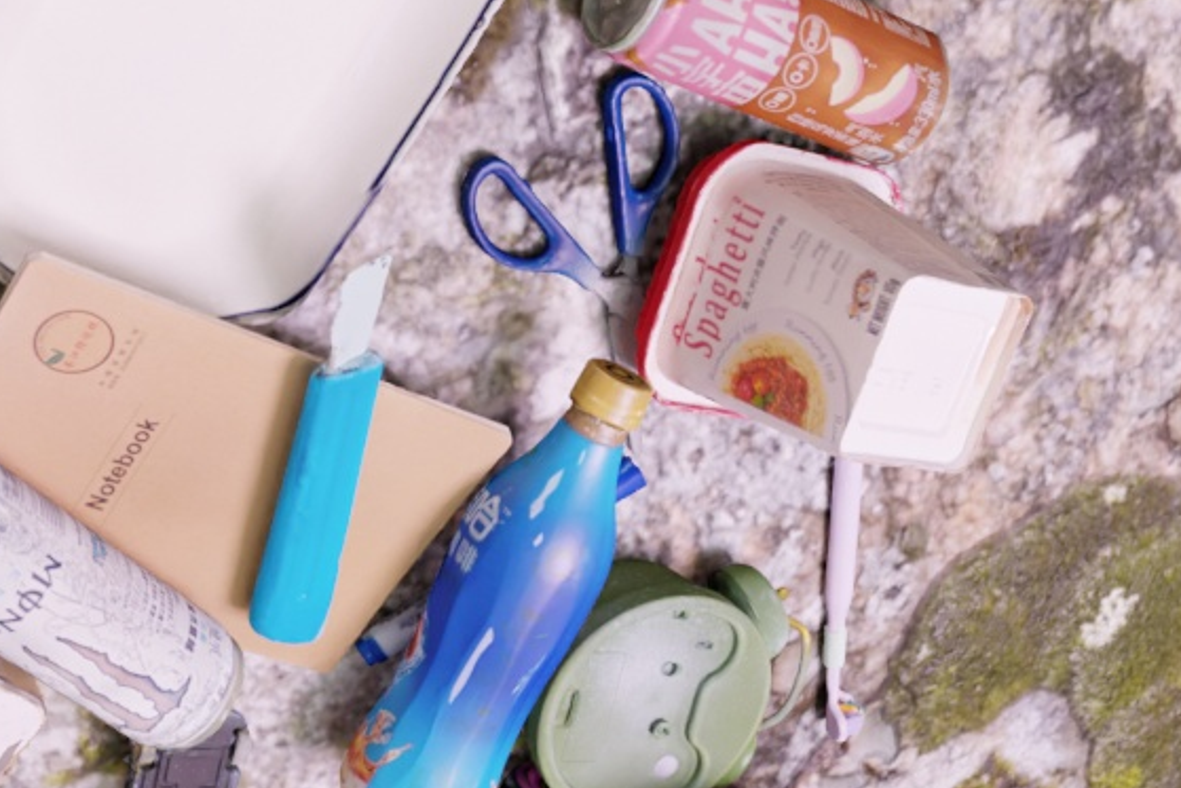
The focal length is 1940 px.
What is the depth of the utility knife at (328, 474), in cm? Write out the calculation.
Edge pixels: (382, 257), (279, 643)
Physical size across the line of sight ≈ 15.2 cm
Size in the image = √((382 − 279)² + (643 − 257)²) = 400 px
Depth = focal length × physical size ÷ size in the image = 1940 × 15.2 ÷ 400 = 73.7 cm
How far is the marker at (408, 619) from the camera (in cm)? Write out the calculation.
Edge pixels: (360, 657), (640, 468)
Physical size across the line of sight ≈ 14.7 cm
Size in the image = √((640 − 360)² + (657 − 468)²) = 338 px
Depth = focal length × physical size ÷ size in the image = 1940 × 14.7 ÷ 338 = 84.4 cm
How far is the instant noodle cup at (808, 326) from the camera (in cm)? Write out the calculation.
Edge pixels: (663, 249), (1010, 361)
Physical size across the line of sight ≈ 14.7 cm
Size in the image = √((1010 − 663)² + (361 − 249)²) = 365 px
Depth = focal length × physical size ÷ size in the image = 1940 × 14.7 ÷ 365 = 78.1 cm
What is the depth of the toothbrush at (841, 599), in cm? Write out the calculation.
Edge pixels: (841, 455), (840, 743)
Physical size across the line of sight ≈ 13.7 cm
Size in the image = √((841 − 840)² + (743 − 455)²) = 288 px
Depth = focal length × physical size ÷ size in the image = 1940 × 13.7 ÷ 288 = 92.3 cm
